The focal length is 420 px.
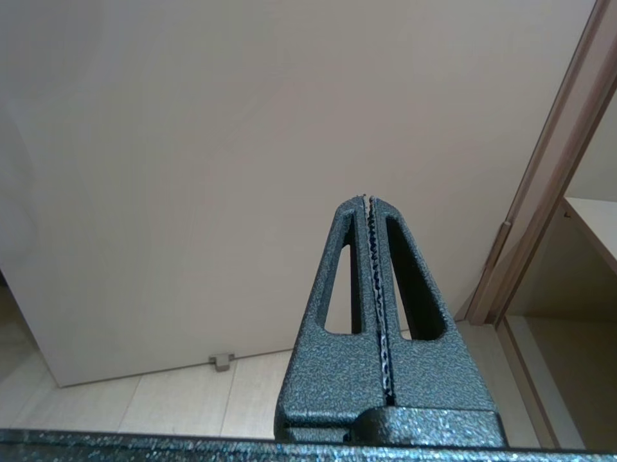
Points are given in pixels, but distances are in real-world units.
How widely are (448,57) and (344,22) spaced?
16.6 cm

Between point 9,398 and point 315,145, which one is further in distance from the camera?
point 9,398

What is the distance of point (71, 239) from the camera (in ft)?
2.118

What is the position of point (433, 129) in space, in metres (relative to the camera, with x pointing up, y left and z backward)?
(0.165, -0.204, -0.664)

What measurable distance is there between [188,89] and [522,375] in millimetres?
899

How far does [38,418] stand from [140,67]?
2.271 ft

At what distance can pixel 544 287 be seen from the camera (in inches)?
37.06

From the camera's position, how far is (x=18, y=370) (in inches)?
34.96

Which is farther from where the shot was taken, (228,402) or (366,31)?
(228,402)

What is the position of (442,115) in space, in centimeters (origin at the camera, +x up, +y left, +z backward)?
(18.5, -21.5, -65.1)

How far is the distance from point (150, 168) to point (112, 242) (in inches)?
5.75

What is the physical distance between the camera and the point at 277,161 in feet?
2.107

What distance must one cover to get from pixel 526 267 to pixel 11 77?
0.973 m

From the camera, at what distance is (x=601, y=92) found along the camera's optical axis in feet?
2.068

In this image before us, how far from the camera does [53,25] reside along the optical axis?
0.486 metres

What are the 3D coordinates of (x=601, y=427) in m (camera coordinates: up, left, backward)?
(-0.395, -0.589, -0.795)

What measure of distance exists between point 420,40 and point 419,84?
0.063 metres

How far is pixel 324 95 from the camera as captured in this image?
1.948 ft

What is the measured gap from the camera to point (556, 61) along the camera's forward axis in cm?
62.6

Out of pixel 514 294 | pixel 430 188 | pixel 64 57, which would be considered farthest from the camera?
pixel 514 294

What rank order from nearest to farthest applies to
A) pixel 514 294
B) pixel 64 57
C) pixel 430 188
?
pixel 64 57 < pixel 430 188 < pixel 514 294

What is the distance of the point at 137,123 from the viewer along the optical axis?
1.859 ft
